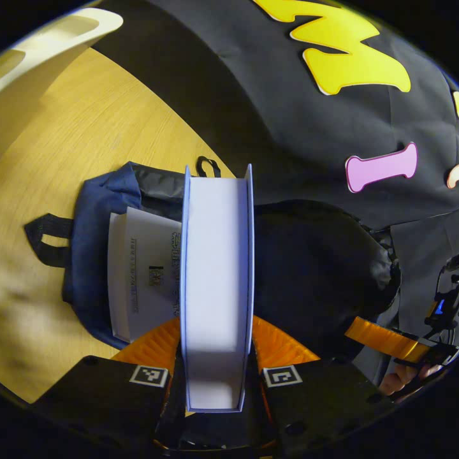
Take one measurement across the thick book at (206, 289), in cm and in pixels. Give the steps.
True size ≈ 4.2 cm
Edges: (180, 289), (252, 289)
Size in the image = 252 - 180 = 72 px
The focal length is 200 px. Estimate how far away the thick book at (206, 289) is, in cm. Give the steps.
Distance = focal length * true size / size in the image = 200 * 4.2 / 72 = 11.7 cm
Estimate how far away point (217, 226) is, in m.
0.120
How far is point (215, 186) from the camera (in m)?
0.124
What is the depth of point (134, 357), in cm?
8.0
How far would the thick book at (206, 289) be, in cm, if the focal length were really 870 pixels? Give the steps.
Distance = focal length * true size / size in the image = 870 * 4.2 / 72 = 50.8 cm
